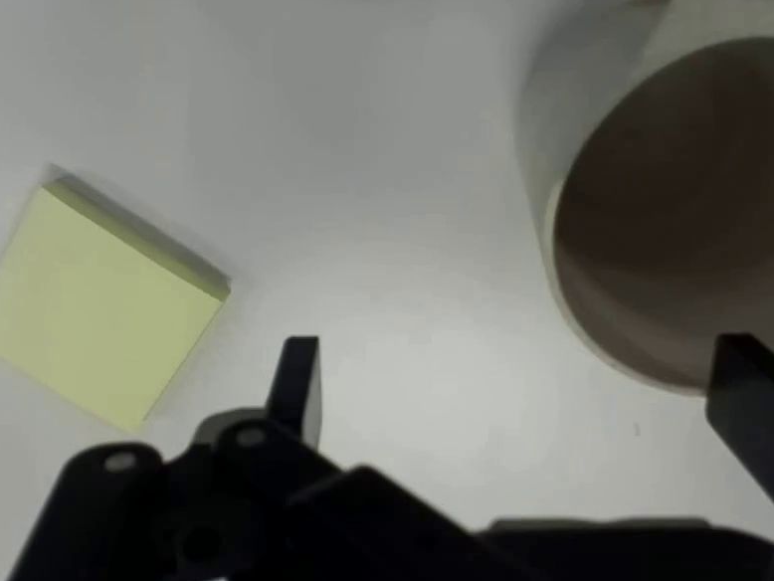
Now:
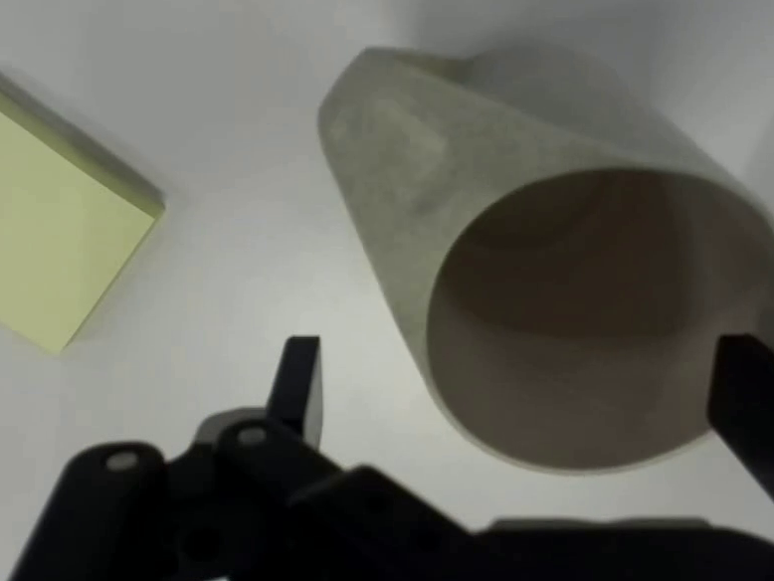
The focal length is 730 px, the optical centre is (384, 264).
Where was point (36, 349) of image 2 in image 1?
[110, 429]
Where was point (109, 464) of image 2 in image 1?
on the gripper
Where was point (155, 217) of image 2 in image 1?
[222, 300]
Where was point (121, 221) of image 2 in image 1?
[189, 306]
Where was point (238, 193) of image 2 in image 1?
[298, 273]
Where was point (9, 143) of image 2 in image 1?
[88, 241]
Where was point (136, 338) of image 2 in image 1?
[205, 414]
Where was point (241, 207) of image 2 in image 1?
[301, 286]
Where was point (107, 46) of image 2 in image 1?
[175, 148]
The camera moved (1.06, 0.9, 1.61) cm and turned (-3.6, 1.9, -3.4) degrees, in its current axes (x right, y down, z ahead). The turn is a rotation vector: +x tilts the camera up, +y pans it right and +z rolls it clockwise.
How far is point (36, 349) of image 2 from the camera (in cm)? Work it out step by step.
Same point in image 1: (110, 429)
Lens distortion: small
Without the rotation = (110, 429) rotated by (3.6, -1.9, 3.4) degrees = (77, 366)
Parallax in x = 77 − 36 = 41 px
Pixels from centre = 77 − 384 = -307 px
Depth = (focal length × move right − pixels from centre × move ahead) ÷ parallax = (730 × 1.06 − (-307) × 1.61) ÷ 41 = (773.8 − (-494.27)) ÷ 41 = 1268.07 ÷ 41 = 30.9 cm
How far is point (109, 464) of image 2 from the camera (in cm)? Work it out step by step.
Same point in image 1: it moves with the camera, so can't triangulate
Estimated depth ≈ 10.5 cm
